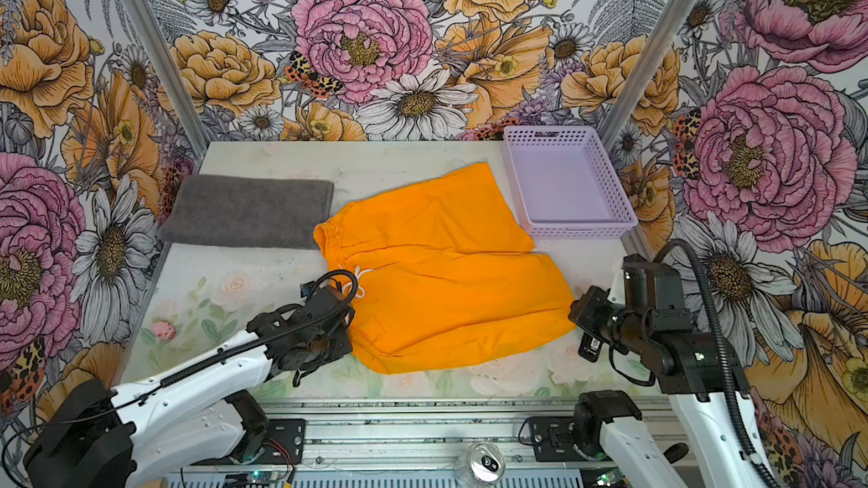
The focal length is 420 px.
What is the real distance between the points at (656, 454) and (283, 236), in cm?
78.8
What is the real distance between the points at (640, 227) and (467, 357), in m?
0.646
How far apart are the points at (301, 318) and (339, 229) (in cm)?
35.3
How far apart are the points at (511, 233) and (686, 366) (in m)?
0.580
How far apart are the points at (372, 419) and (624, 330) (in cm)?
47.8
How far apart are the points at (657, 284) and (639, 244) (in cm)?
60.8
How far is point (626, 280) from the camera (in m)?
0.574
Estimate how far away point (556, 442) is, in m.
0.749
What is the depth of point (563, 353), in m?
0.858
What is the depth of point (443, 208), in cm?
107.0
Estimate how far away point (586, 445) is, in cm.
68.9
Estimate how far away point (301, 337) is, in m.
0.643
